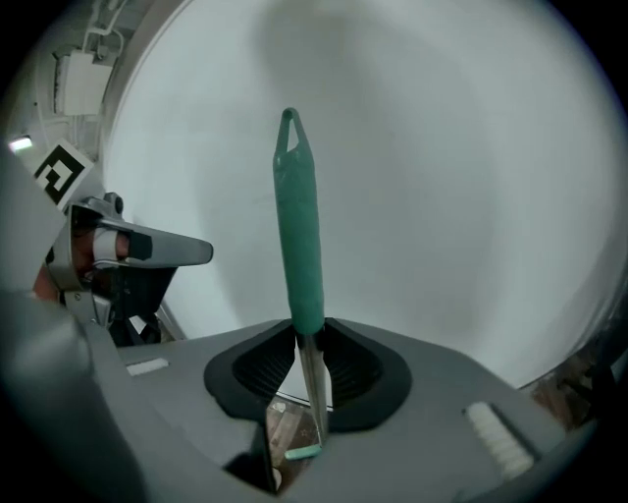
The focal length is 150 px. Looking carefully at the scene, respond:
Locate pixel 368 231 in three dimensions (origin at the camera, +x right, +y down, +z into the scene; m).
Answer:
(0.081, -0.026, 0.206)

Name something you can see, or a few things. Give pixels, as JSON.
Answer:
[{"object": "broom", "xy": [297, 227]}, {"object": "white wall", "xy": [461, 177]}]

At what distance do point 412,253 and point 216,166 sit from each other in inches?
14.73

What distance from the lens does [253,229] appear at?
27.0cm

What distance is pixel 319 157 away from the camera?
0.192 m

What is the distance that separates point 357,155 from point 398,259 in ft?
0.524

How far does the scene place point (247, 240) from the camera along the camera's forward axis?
28.3cm

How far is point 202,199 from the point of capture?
27.6 cm

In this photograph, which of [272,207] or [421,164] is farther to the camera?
[272,207]

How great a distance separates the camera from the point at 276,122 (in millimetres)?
181

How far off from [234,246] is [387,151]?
320mm

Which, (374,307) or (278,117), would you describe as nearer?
(278,117)

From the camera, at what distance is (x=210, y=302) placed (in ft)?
1.325

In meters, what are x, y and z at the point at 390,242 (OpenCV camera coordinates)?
(0.113, -0.010, 0.201)

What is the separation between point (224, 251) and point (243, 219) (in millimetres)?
102

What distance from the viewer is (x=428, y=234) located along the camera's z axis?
0.178 meters

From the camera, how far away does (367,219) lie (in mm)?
201

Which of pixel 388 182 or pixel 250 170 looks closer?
pixel 388 182
